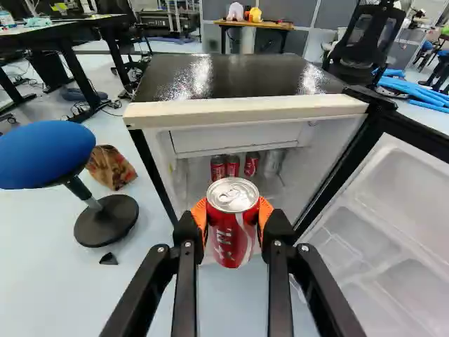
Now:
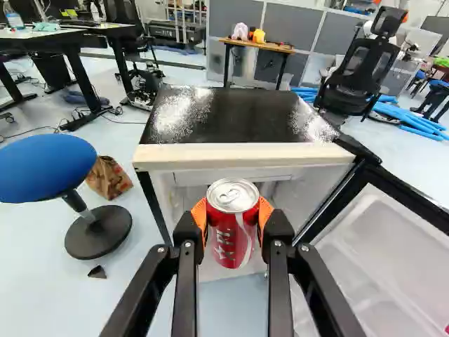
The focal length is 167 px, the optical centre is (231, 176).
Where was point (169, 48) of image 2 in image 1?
[163, 38]
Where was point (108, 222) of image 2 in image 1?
[115, 211]
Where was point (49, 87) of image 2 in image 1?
[47, 86]
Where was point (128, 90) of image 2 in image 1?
[125, 83]
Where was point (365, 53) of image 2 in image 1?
[369, 21]
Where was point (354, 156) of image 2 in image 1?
[367, 104]
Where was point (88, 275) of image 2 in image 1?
[100, 262]
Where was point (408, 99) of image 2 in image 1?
[416, 73]
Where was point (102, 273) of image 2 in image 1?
[113, 260]
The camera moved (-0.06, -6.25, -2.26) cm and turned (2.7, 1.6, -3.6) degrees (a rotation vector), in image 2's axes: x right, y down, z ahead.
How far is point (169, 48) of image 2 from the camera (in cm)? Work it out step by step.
Same point in image 1: (163, 38)
Lens distortion: small
Without the rotation = (163, 38) rotated by (-2.7, -1.6, 3.6) degrees = (169, 45)
Disparity in y = 45 − 48 = -3 px, too small to triangulate
Estimated depth ≈ 451.0 cm
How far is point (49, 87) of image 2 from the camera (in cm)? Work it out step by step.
Same point in image 1: (47, 86)
Lens distortion: too large to triangulate
Estimated depth ≈ 228.4 cm
